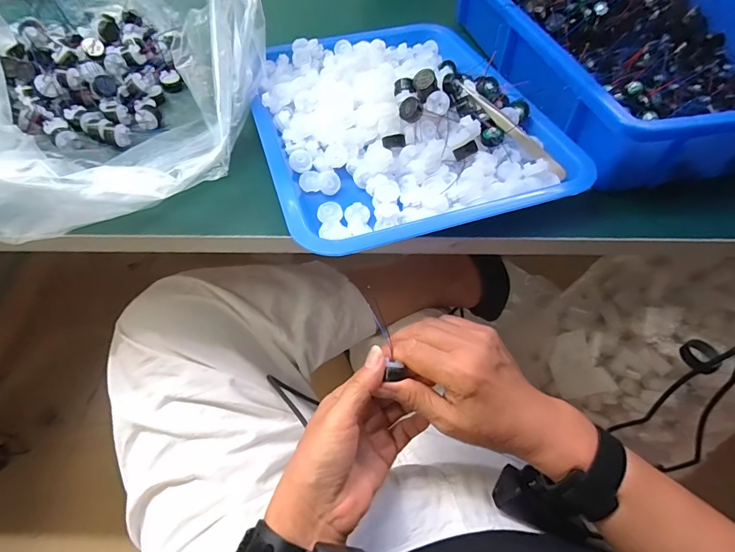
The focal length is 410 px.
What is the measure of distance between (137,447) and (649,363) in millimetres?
611

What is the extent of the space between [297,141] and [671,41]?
0.436 meters

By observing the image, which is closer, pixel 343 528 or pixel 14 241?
pixel 343 528

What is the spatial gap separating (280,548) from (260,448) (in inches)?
5.86

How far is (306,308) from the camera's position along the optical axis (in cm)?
47.9

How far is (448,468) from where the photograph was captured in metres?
0.372

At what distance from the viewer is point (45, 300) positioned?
1.116 m

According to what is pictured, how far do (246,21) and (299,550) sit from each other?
432mm

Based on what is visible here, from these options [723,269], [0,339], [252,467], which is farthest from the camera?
[0,339]

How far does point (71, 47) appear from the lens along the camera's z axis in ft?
1.487

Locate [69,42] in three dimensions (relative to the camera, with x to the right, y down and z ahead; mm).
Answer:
(-336, -263, 462)

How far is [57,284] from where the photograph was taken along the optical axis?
1130 millimetres

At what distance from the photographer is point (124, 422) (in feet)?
1.298

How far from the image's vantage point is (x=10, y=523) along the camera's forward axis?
857 mm

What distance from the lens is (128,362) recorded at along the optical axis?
41.8 centimetres

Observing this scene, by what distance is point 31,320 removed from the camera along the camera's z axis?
1099 millimetres

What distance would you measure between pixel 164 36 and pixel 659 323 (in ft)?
2.314

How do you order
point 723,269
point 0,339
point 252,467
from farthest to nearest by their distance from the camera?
point 0,339 > point 723,269 > point 252,467

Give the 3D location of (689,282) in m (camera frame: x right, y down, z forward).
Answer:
(0.431, 0.008, 0.550)

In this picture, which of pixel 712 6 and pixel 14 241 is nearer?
pixel 14 241

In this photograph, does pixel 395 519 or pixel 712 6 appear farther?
pixel 712 6

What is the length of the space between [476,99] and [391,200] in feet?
0.440

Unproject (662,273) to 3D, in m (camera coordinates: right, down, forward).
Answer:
(0.406, -0.004, 0.564)
